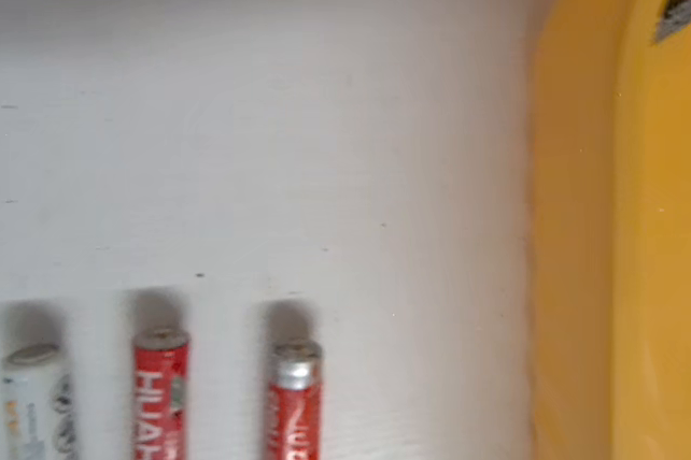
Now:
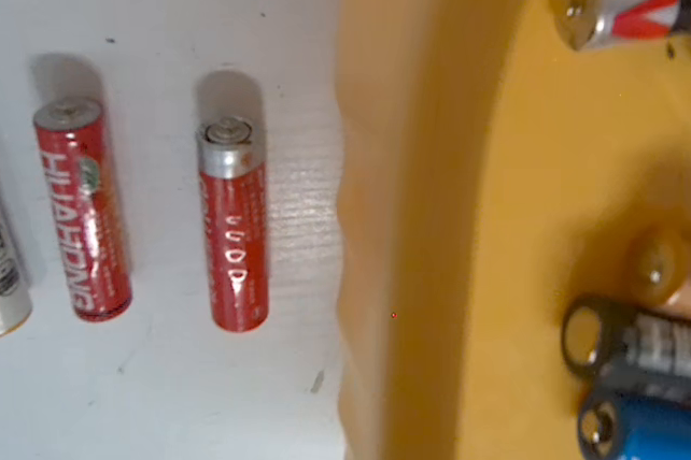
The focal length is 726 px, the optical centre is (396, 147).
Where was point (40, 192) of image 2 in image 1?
[113, 422]
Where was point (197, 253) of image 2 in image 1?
out of view
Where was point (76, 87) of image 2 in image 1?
[161, 319]
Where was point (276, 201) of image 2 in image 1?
[327, 420]
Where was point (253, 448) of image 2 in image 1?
out of view
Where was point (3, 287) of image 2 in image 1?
out of view
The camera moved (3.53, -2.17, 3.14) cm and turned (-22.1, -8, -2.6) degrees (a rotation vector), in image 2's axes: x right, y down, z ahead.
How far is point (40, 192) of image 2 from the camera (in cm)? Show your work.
In image 1: (113, 422)
Lens distortion: small, but non-square pixels can throw off triangulation
Depth by eye ≈ 16.1 cm
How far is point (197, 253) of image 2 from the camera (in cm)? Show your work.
In image 1: out of view, so can't triangulate
Depth by eye ≈ 17.2 cm
